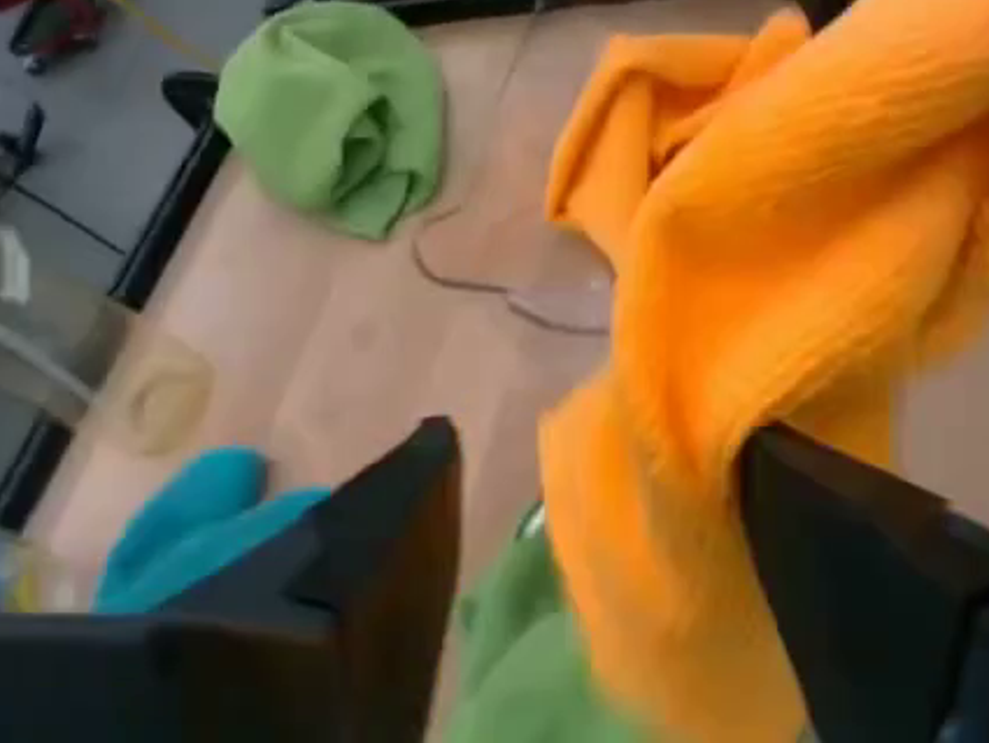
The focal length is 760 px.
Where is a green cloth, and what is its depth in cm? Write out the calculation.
Location: (333, 87)
Edges: (255, 30), (427, 201)
Span in the image = sqrt((427 - 255)^2 + (201 - 30)^2) = 243 px
True span: about 16.3 cm
Depth = focal length * true span / span in the image = 760 * 16.3 / 243 = 51.0 cm
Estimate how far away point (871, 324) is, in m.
0.10
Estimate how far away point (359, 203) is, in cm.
49.9
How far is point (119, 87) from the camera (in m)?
2.69
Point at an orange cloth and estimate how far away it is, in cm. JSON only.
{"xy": [834, 185], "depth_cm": 9.9}
